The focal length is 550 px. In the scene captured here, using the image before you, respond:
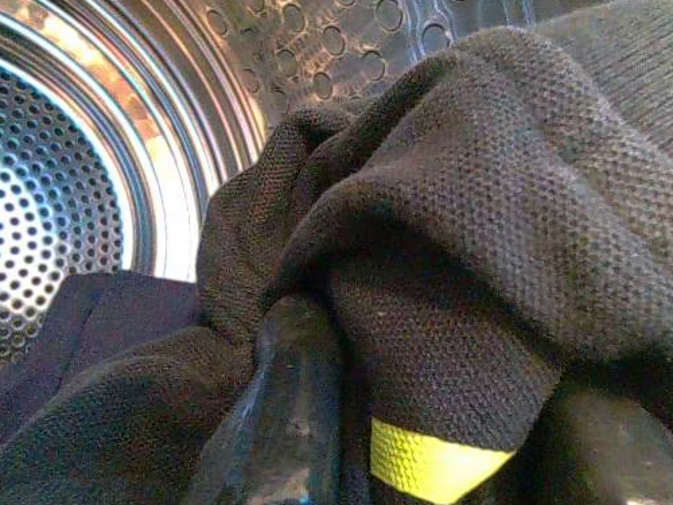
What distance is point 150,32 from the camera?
0.495m

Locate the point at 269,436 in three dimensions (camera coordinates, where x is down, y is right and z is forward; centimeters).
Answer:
(2.1, -0.7, 6.1)

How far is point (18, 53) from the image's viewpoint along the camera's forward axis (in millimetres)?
481

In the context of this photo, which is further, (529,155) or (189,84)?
(189,84)

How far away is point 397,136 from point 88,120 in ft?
1.692

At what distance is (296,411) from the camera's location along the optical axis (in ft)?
0.206

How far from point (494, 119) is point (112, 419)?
0.076m

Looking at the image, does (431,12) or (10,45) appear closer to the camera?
(431,12)

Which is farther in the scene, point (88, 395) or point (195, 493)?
point (88, 395)

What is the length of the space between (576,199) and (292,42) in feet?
1.434

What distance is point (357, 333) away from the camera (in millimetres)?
72

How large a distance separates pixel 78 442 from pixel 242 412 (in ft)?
0.133

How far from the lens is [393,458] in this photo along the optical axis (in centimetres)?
6.6

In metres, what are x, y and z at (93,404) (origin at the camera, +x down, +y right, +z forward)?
(0.025, -0.040, 0.090)

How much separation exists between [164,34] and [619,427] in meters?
0.521

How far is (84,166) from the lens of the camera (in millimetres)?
526

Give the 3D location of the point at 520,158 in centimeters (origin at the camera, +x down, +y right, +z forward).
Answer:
(-1.1, 2.1, 6.0)

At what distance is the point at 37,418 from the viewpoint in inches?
3.53

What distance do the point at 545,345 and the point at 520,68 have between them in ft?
0.109

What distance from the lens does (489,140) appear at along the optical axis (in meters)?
0.061

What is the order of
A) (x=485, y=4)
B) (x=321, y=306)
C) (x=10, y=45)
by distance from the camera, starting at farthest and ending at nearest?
1. (x=10, y=45)
2. (x=485, y=4)
3. (x=321, y=306)

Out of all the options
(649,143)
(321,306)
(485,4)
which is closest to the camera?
(649,143)

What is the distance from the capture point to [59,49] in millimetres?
486
